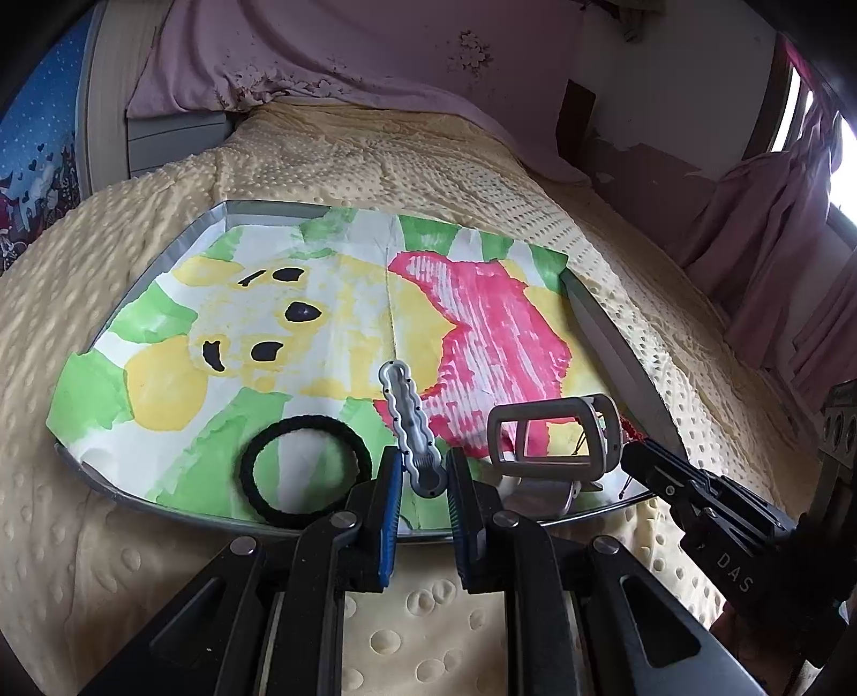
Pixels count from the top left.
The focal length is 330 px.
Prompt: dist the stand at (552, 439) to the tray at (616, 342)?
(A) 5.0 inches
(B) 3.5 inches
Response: (A) 5.0 inches

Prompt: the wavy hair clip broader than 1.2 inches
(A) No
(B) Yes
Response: (A) No

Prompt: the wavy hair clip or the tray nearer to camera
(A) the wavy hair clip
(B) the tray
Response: (A) the wavy hair clip

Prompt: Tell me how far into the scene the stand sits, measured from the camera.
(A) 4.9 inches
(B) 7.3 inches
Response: (B) 7.3 inches

